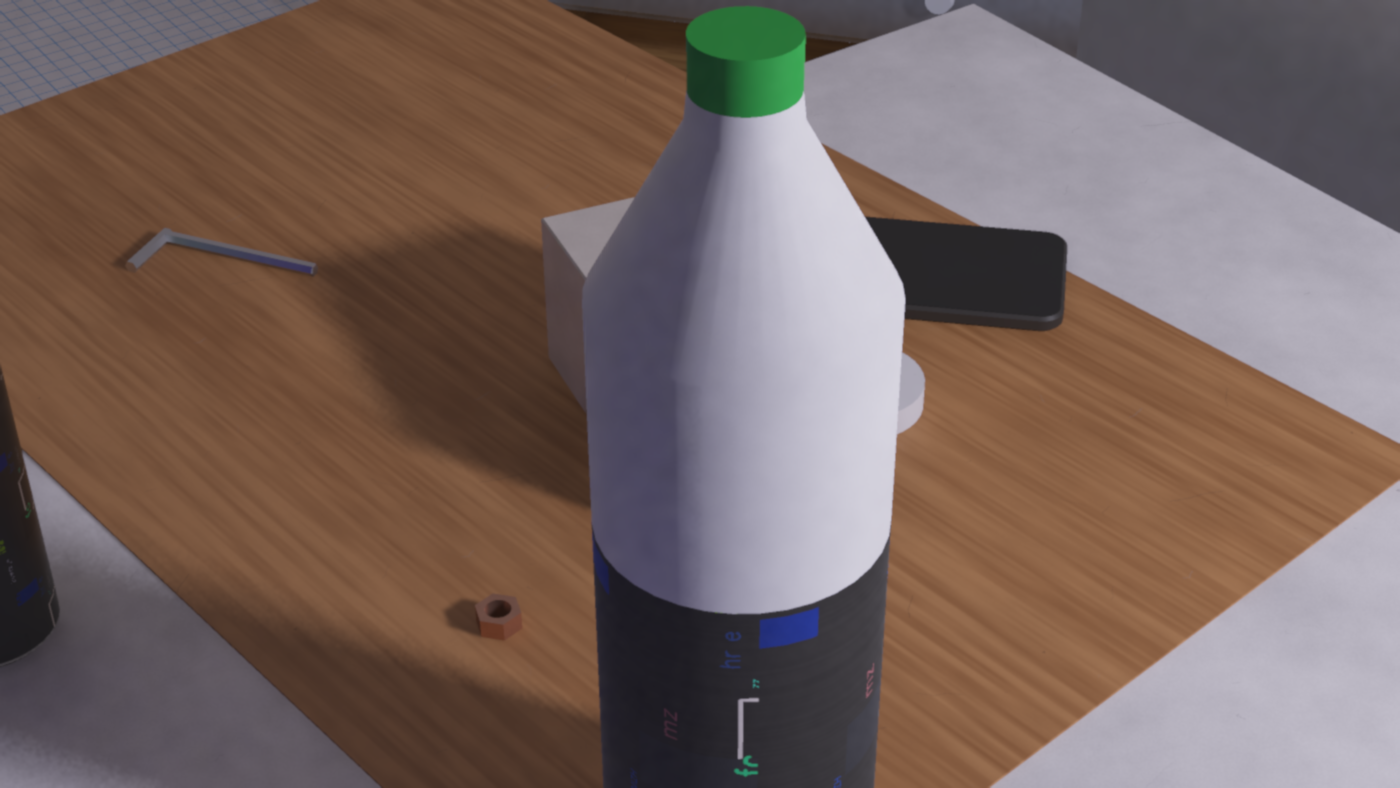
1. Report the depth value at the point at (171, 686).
about 31.2 in
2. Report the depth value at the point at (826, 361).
about 21.6 in
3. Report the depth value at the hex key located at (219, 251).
about 40.3 in
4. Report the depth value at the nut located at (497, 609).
about 32.2 in
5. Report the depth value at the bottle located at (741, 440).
about 21.9 in
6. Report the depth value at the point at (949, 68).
about 46.5 in
